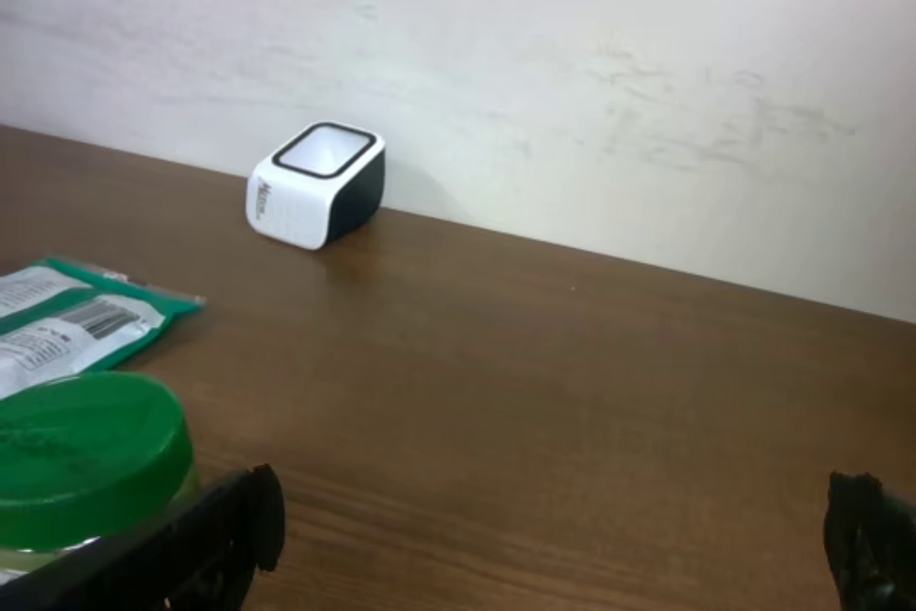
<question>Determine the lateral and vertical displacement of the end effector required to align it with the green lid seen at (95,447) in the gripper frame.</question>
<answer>6.1 inches to the left, 2.1 inches down</answer>
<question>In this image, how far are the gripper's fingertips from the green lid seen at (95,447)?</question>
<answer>7.2 inches</answer>
